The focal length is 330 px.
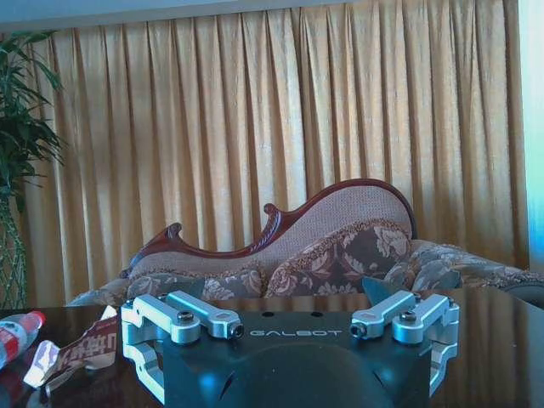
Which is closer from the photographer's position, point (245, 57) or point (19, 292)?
point (19, 292)

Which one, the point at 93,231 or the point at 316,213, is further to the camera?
the point at 93,231

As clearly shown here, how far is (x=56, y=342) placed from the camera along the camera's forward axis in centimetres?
59.0

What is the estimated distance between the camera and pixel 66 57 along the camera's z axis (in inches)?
96.50

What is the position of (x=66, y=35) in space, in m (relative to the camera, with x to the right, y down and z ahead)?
(-1.499, -1.270, 2.443)

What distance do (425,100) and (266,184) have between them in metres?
1.291

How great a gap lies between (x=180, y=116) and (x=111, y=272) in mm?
1292

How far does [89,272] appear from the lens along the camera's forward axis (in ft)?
8.216

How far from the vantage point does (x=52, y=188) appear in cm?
250.0

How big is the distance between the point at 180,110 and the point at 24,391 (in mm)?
2255

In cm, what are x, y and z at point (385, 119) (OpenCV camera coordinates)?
(84.9, -63.2, 241.2)

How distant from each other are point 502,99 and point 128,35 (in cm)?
273.5

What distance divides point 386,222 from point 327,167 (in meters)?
0.887

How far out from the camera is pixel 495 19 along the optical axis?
92.27 inches

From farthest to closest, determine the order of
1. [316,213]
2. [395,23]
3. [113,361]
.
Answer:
1. [395,23]
2. [316,213]
3. [113,361]

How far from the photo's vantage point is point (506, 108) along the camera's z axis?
2328 mm

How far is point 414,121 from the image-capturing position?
239.3 cm

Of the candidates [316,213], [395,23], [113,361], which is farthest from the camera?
[395,23]

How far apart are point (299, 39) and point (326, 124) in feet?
2.113

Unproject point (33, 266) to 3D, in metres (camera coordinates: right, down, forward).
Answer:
(-1.796, 0.461, 2.514)

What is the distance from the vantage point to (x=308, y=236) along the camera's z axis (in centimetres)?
181.6

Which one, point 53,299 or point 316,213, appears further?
point 53,299

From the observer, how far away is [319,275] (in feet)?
5.241
